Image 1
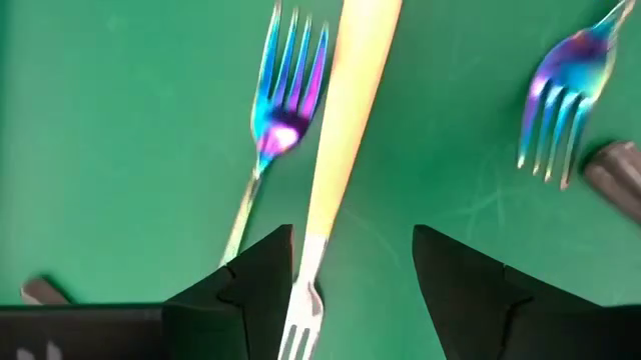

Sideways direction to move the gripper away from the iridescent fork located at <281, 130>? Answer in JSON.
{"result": "right"}
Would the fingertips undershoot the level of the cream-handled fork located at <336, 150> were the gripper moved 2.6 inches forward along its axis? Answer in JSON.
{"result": false}
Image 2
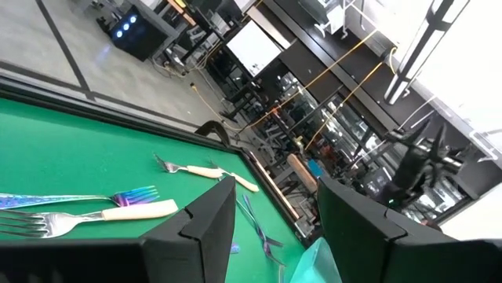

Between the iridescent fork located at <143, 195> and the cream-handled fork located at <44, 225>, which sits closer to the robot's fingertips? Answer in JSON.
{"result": "cream-handled fork"}
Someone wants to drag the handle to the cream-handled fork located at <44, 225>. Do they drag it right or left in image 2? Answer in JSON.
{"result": "left"}
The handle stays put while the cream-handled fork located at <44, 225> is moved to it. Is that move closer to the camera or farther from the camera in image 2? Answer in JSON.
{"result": "farther"}
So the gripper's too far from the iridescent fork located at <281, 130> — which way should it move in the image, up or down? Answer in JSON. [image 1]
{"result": "up"}
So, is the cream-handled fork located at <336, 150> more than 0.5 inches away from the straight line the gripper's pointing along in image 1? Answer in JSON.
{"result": true}
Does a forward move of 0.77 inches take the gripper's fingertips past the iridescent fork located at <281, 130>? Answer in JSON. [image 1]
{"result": false}
